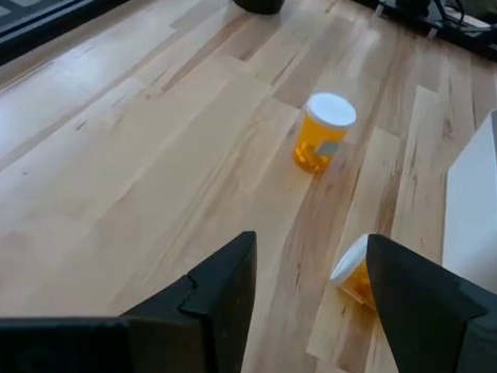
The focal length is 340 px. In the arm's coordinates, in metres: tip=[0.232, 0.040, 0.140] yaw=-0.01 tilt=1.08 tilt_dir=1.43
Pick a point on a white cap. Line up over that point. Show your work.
White cap: at (331, 111)
Spot straight below the gripper: (248, 370)
Error right in the picture ≈ 0.049 m
Error up in the picture ≈ 0.198 m
Picture right, in the arm's axes = (cos(yaw), sin(yaw)) = (cos(-0.01), sin(-0.01)) = (1.000, -0.010)
Picture up, in the arm's axes = (-sin(yaw), cos(yaw)) = (0.010, 1.000)
Move = error right × picture right + error up × picture up = 0.049 × (1.000, -0.010) + 0.198 × (0.010, 1.000) = (0.051, 0.198) m
Goal = tip + move = (0.232, 0.040) + (0.051, 0.198) = (0.283, 0.238) m
Distance to move = √(0.051² + 0.198²) = 0.204 m
Already lined up (within 0.02 m)? 0.204 ≥ 0.02, so no
